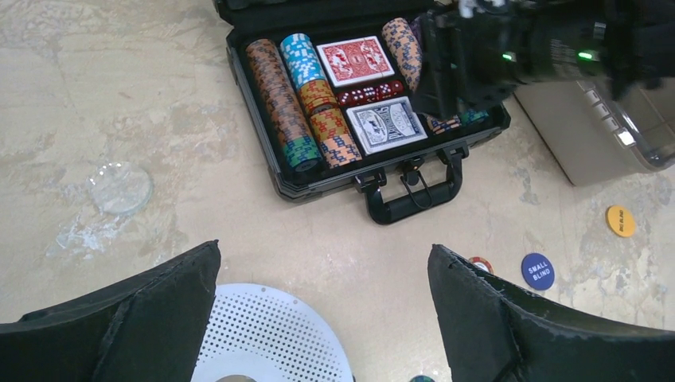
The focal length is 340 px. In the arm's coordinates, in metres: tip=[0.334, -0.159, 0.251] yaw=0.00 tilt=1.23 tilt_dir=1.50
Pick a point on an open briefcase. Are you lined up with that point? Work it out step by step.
Open briefcase: pixel (318, 185)
Where the gripper would land, going straight down: (292, 291)
Gap right in the picture ≈ 0.022 m
Gap up in the picture ≈ 0.110 m
Picture right, in the arm's axes = (cos(yaw), sin(yaw)) = (cos(0.00), sin(0.00)) = (1.000, 0.000)
Picture up, in the arm's axes = (-sin(yaw), cos(yaw)) = (0.000, 1.000)
Move = gap right × picture right + gap up × picture up = 0.022 × (1.000, 0.000) + 0.110 × (0.000, 1.000) = (0.022, 0.110) m
New position = tip + move = (0.334, -0.159) + (0.022, 0.110) = (0.356, -0.049) m
Length of the move = √(0.022² + 0.110²) = 0.112 m
Lined up (within 0.02 m)? 0.112 ≥ 0.02, so no
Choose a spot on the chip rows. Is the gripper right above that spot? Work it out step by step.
Chip rows: pixel (275, 87)
Where the gripper would land, going straight down: (292, 291)
Gap right in the picture ≈ -0.032 m
Gap up in the picture ≈ 0.226 m
Picture right, in the arm's axes = (cos(yaw), sin(yaw)) = (cos(0.00), sin(0.00)) = (1.000, 0.000)
Picture up, in the arm's axes = (-sin(yaw), cos(yaw)) = (0.000, 1.000)
Move = gap right × picture right + gap up × picture up = -0.032 × (1.000, 0.000) + 0.226 × (0.000, 1.000) = (-0.032, 0.226) m
New position = tip + move = (0.334, -0.159) + (-0.032, 0.226) = (0.302, 0.067) m
Length of the move = √((-0.032)² + 0.226²) = 0.228 m
Lined up (within 0.02 m)? 0.228 ≥ 0.02, so no
